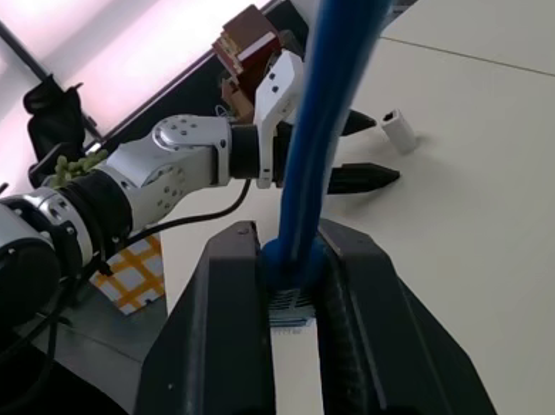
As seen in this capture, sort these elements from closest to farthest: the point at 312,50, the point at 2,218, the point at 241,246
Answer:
the point at 312,50
the point at 241,246
the point at 2,218

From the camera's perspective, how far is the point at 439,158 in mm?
460

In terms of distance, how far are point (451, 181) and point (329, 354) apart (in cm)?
37.6

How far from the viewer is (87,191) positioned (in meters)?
0.397

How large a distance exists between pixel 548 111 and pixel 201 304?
411 mm

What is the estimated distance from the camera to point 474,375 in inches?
2.59

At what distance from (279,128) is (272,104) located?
0.073 ft

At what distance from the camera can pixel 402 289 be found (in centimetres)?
7.4

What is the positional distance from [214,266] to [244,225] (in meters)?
0.015

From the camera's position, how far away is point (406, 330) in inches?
2.67

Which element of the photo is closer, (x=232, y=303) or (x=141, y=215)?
(x=232, y=303)

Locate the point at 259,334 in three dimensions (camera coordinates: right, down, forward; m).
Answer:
(-0.002, 0.015, 0.065)

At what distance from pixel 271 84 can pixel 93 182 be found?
155 millimetres

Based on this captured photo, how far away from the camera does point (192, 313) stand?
69 millimetres

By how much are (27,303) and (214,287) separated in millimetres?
324

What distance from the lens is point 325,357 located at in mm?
77

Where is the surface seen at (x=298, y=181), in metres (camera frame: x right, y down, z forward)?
(0.002, -0.003, 0.071)

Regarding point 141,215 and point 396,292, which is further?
point 141,215

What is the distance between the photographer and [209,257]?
77mm

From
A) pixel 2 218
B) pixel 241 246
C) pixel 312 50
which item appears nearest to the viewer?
pixel 312 50

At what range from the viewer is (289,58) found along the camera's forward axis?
42.6cm

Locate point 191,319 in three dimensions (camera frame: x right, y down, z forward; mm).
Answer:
(-11, 14, 68)
